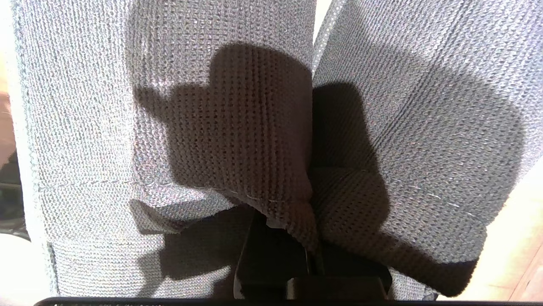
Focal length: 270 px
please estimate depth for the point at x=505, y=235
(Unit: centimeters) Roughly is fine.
about 51 cm
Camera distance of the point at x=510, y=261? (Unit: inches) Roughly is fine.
about 21 in
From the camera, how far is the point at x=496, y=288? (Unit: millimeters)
about 552 mm
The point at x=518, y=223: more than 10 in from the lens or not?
yes
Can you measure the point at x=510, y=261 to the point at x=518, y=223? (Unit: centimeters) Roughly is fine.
about 9 cm
